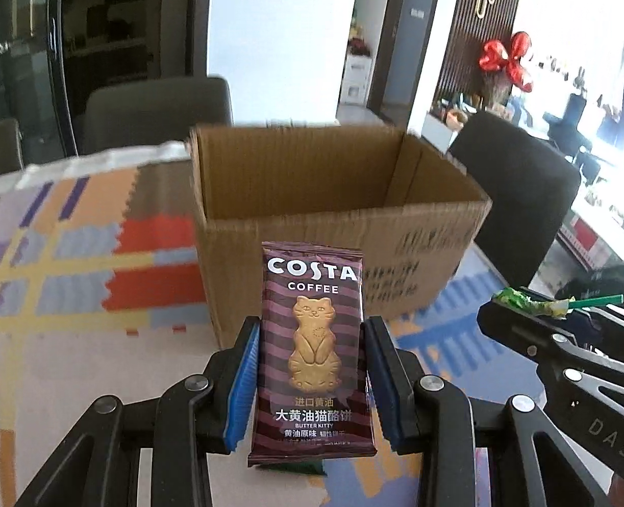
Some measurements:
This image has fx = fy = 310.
Operator: Which sits further from the lens, the surface at [239, 54] or the surface at [359, 493]? Answer in a sentence.
Robot: The surface at [239, 54] is farther.
Operator: how about the surface at [56, 218], is it farther than 8 inches from the camera
Robot: Yep.
Operator: How far back from the lens is the surface at [58, 183]? I need it in inches. Tell me briefly.
Robot: 17.0 inches or so.
